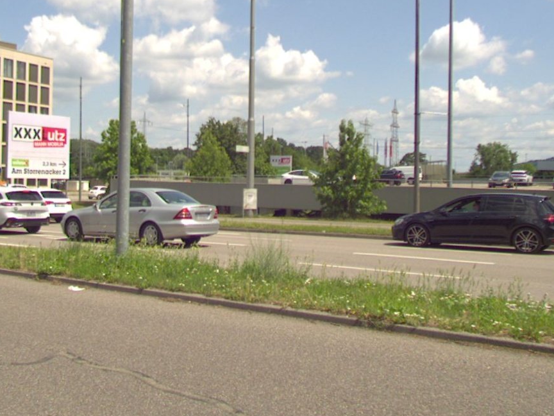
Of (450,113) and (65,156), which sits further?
(65,156)

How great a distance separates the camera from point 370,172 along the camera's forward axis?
87.6 ft

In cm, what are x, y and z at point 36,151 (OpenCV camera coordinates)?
(-1604, -367, 4108)

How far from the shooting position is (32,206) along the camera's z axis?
60.8 ft

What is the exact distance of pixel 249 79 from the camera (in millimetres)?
28231

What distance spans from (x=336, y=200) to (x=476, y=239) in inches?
462

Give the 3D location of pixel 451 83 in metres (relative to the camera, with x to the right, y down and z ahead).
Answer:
(7.92, -5.59, 30.33)

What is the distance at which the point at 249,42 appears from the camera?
28187 millimetres

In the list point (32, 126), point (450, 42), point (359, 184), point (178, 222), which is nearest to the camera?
point (178, 222)

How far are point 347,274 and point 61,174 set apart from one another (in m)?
36.3

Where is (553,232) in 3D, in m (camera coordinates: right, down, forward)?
(6.42, 0.51, 15.99)

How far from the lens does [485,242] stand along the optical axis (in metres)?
16.6

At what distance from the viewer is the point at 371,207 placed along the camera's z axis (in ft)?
89.8

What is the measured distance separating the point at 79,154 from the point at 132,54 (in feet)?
171

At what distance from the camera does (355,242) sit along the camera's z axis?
61.0ft

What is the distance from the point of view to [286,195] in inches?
1342

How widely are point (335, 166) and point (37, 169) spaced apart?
2291 cm

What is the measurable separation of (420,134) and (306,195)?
9.35 metres

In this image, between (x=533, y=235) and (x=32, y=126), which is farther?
(x=32, y=126)

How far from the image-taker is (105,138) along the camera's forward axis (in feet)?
179

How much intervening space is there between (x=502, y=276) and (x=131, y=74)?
22.2 feet

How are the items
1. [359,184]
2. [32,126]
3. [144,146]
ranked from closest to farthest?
[359,184] < [32,126] < [144,146]

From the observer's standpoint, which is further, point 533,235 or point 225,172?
point 225,172
